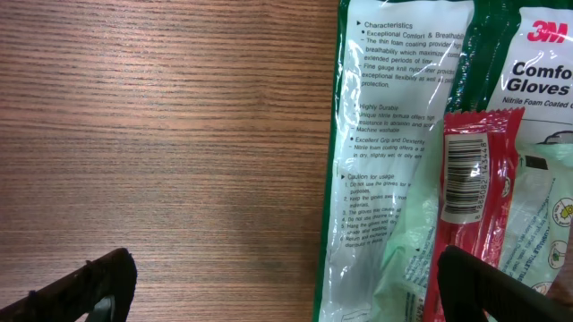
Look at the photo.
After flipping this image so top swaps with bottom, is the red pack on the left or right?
right
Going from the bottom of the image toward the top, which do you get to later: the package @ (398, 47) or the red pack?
the package
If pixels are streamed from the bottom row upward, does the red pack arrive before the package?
yes
